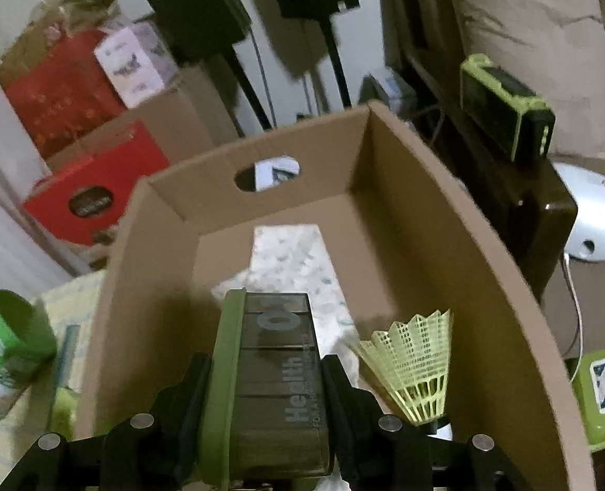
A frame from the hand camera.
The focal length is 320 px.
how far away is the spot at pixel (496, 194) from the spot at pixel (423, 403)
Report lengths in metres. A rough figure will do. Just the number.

0.30

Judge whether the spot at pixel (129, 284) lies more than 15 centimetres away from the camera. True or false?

True

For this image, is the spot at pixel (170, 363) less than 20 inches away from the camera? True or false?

True

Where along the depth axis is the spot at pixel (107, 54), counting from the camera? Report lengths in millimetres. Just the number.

458

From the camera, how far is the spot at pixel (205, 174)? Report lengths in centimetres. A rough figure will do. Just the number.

28

